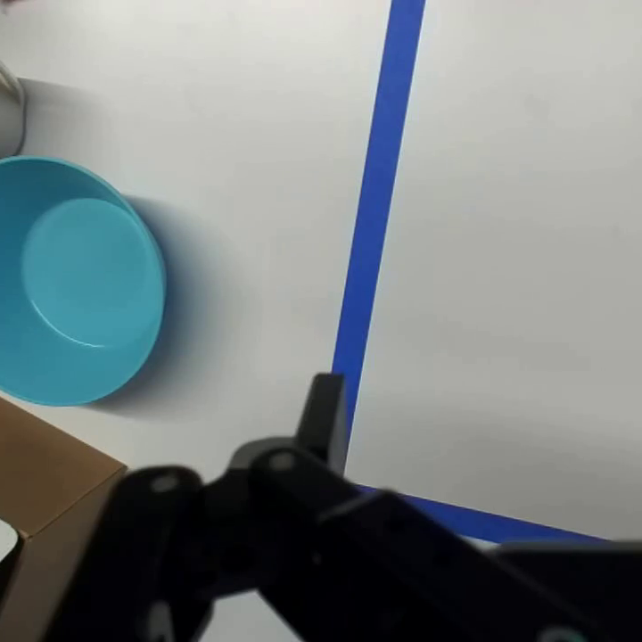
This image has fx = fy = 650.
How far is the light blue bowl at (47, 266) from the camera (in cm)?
46.8
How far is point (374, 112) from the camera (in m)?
0.465
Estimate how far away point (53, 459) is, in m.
0.488
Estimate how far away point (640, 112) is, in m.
0.442
